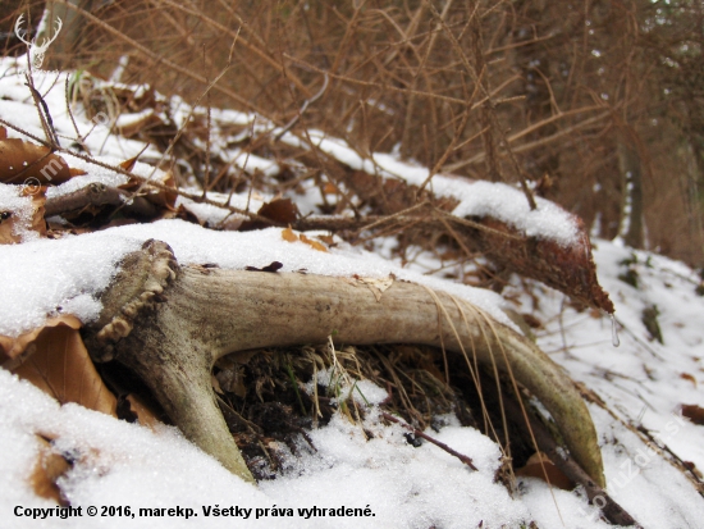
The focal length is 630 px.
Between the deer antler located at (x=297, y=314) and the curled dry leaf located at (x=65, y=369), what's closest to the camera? Measured from the camera, the closer of the deer antler located at (x=297, y=314) and the curled dry leaf located at (x=65, y=369) is the curled dry leaf.
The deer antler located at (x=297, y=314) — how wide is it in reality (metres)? The breadth of the deer antler located at (x=297, y=314) is about 0.103 metres.
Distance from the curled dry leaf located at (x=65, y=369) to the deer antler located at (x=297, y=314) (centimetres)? The curled dry leaf located at (x=65, y=369) lies at a distance from the deer antler located at (x=297, y=314) of about 11.4 centimetres.
